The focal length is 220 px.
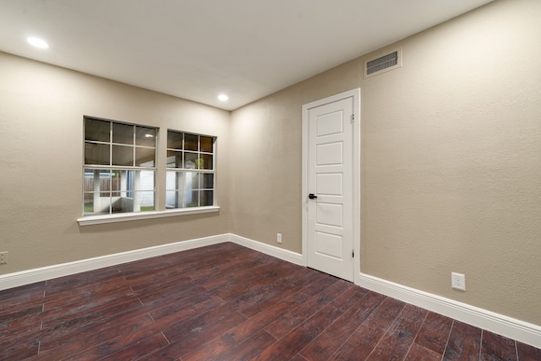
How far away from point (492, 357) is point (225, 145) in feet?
13.9

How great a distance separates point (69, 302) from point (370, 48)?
162 inches

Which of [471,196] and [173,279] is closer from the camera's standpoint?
[471,196]

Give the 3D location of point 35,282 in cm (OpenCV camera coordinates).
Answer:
(-280, 121, 252)

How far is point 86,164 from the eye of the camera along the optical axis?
3.02m

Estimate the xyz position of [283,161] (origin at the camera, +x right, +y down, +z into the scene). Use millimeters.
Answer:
(189, -289, 3576)

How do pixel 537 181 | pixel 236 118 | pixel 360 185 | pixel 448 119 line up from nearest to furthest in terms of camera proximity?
1. pixel 537 181
2. pixel 448 119
3. pixel 360 185
4. pixel 236 118

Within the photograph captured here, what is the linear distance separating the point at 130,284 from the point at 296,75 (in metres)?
3.39

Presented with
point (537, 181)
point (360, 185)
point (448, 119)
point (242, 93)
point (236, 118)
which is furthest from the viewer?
point (236, 118)

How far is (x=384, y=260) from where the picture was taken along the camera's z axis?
97.1 inches

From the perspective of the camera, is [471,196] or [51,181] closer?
[471,196]

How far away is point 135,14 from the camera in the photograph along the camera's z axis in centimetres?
198

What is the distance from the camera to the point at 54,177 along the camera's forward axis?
271 cm

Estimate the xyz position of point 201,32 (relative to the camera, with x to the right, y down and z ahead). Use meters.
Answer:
(-0.69, -1.48, 2.24)

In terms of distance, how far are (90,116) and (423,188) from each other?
13.6 ft

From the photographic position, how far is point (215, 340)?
1.64 m

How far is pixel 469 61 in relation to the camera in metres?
2.05

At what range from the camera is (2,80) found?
2.41 metres

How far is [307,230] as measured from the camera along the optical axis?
10.4 ft

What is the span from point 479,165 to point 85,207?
453 cm

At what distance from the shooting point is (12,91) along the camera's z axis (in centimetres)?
246

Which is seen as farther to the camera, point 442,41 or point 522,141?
point 442,41

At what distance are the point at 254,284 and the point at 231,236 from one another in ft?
6.31
